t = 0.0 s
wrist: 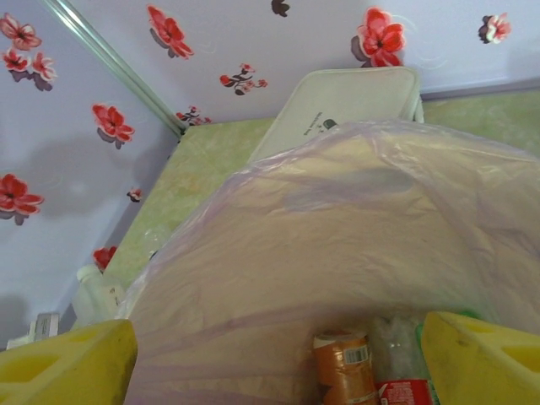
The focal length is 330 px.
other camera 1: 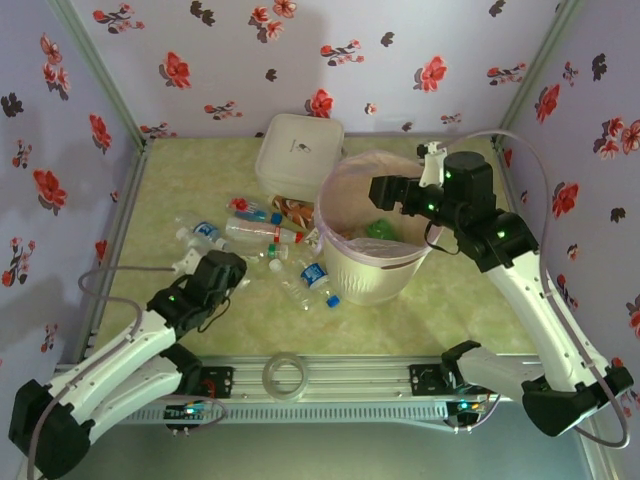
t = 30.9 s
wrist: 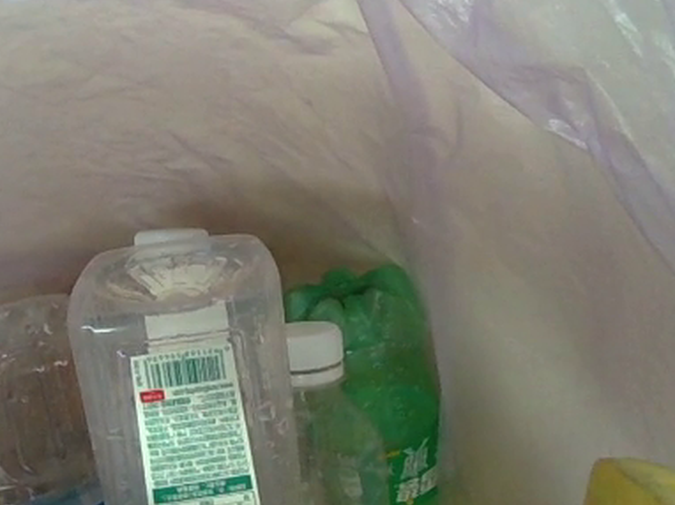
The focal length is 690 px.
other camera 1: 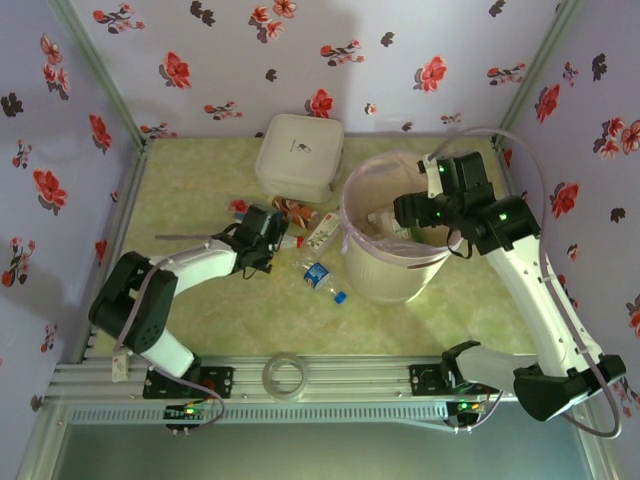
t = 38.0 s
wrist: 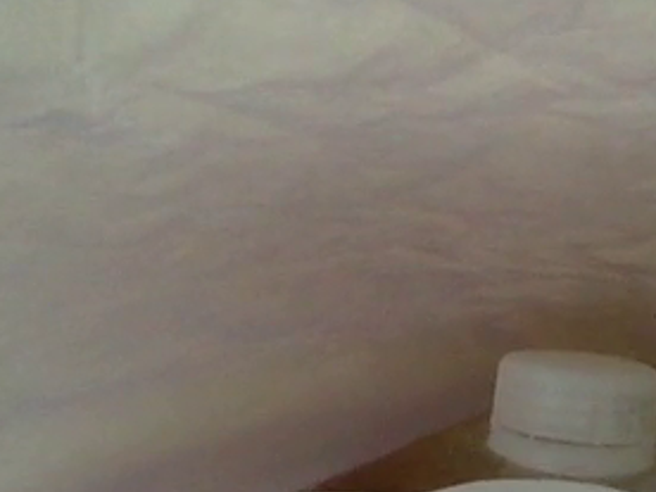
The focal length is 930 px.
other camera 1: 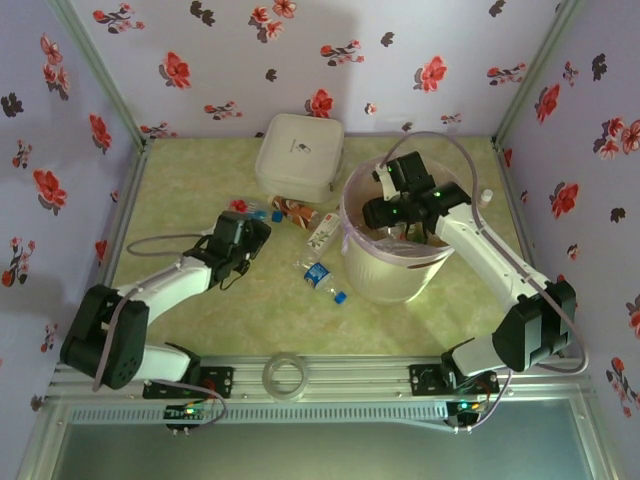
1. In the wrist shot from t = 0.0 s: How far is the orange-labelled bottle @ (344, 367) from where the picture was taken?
The photo places the orange-labelled bottle @ (344, 367) at a depth of 0.315 meters.
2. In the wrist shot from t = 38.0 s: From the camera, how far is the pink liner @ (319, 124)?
The pink liner @ (319, 124) has a depth from the camera of 0.089 meters.
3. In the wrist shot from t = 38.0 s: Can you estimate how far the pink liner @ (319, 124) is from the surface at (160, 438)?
The real-world distance between the surface at (160, 438) and the pink liner @ (319, 124) is approximately 0.062 meters.
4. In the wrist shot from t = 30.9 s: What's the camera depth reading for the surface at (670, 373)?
The camera sees the surface at (670, 373) at a depth of 0.158 meters.
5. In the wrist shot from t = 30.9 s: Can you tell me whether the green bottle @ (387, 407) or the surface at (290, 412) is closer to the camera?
In the comparison between the green bottle @ (387, 407) and the surface at (290, 412), the closer to the camera is the surface at (290, 412).
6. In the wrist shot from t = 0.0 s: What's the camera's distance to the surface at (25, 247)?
Looking through the camera, the surface at (25, 247) is about 0.680 meters away.
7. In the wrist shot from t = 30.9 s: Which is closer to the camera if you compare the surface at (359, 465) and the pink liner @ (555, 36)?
Comparing how far the surface at (359, 465) and the pink liner @ (555, 36) are from the camera, the nearer is the pink liner @ (555, 36).
